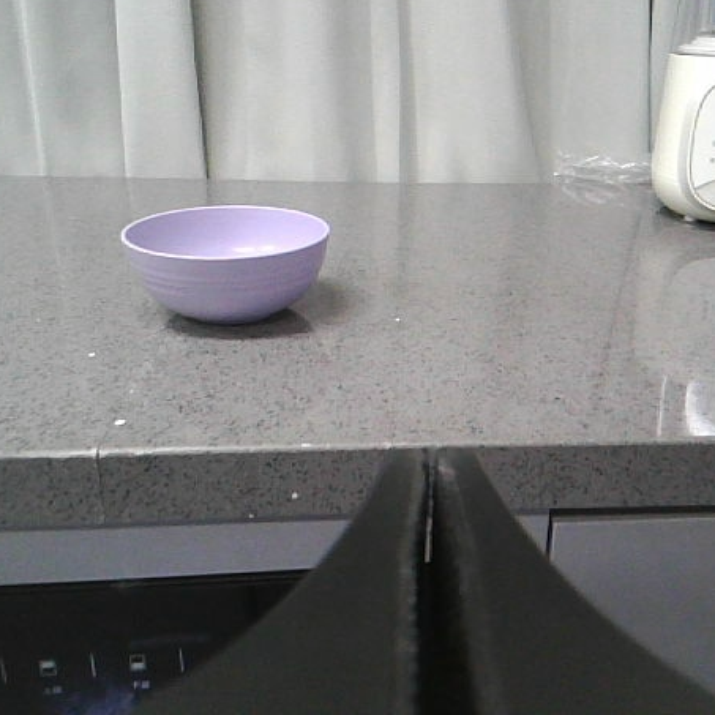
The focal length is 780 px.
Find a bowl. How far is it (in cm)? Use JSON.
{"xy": [221, 264], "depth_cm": 46.2}
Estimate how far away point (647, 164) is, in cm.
99.9
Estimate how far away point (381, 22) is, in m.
0.931
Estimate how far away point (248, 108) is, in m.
0.948
